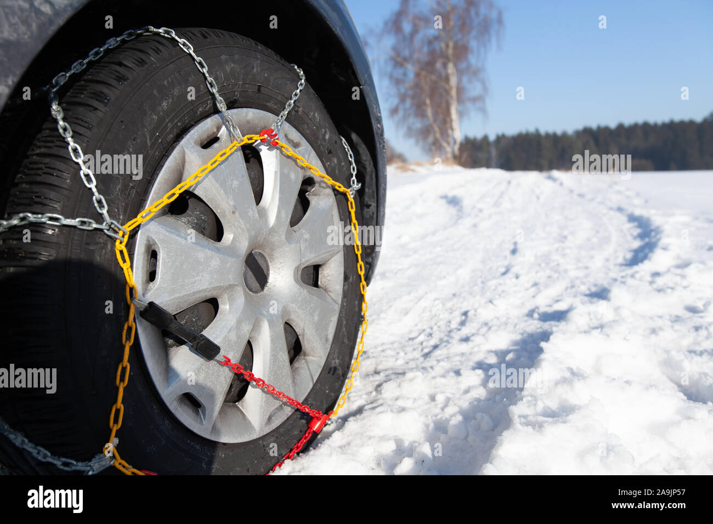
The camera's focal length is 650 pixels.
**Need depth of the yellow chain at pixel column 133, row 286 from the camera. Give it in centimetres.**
66.6cm

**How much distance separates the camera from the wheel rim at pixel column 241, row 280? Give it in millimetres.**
796mm

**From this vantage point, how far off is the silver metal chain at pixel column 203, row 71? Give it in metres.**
0.760m

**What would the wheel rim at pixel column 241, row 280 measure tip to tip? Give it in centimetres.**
40.9cm

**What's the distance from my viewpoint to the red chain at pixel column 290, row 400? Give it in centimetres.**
86.9cm

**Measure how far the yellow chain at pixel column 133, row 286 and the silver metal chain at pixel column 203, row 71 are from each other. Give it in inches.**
10.6in

